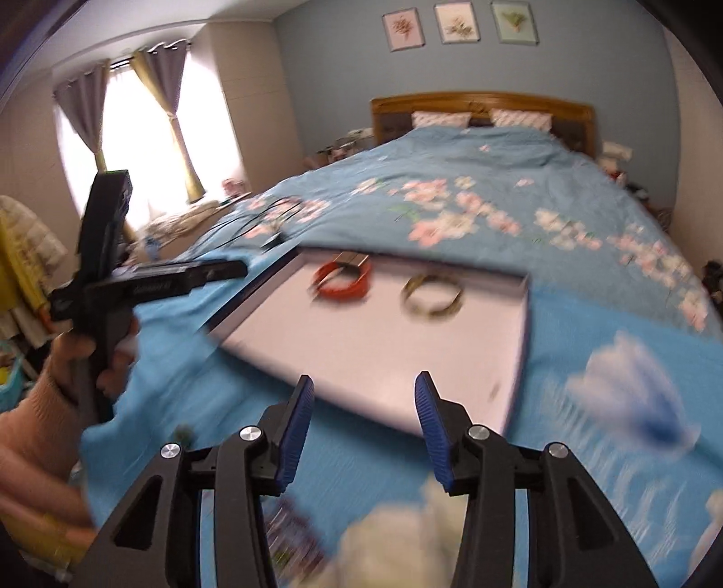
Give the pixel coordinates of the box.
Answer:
(520, 326)

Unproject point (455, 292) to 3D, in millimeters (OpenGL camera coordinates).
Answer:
(99, 22, -284)

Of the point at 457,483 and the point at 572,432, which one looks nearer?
the point at 457,483

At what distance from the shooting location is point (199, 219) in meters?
1.900

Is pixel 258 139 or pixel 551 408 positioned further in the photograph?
pixel 258 139

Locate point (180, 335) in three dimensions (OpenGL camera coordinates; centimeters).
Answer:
(-24.8, -3.0, -31.8)

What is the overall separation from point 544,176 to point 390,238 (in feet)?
2.937

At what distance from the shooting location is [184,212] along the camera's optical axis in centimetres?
186.6

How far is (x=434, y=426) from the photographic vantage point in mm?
86

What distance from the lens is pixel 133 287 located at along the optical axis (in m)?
0.139

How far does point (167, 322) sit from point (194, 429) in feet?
0.720

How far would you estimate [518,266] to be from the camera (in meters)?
0.412

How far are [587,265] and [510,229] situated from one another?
0.193 m

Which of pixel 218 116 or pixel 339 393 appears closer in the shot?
pixel 339 393

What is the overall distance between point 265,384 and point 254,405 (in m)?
0.024

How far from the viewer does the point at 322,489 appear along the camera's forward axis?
6.23 inches

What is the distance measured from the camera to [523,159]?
3.726ft

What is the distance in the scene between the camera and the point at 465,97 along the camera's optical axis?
1.503 m
